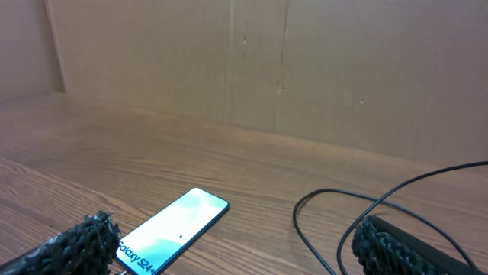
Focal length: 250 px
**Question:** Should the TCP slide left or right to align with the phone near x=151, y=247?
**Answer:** left

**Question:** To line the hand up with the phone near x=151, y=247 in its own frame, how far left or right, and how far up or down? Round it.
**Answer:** 11 centimeters left and 18 centimeters down

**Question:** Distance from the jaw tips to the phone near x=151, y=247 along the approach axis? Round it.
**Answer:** 15 centimeters

